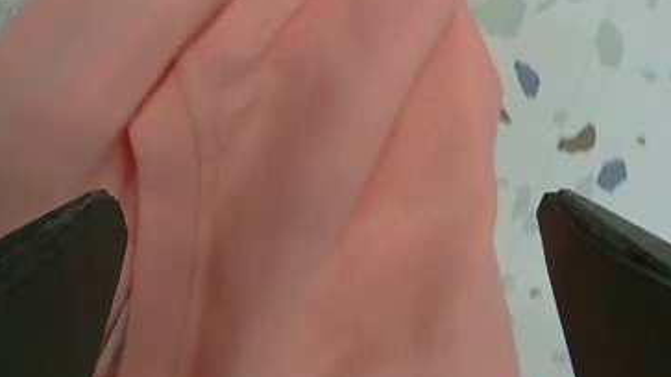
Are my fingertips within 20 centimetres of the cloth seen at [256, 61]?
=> yes
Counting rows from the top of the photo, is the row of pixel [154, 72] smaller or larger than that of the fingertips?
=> smaller
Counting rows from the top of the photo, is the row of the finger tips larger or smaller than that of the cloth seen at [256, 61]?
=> larger
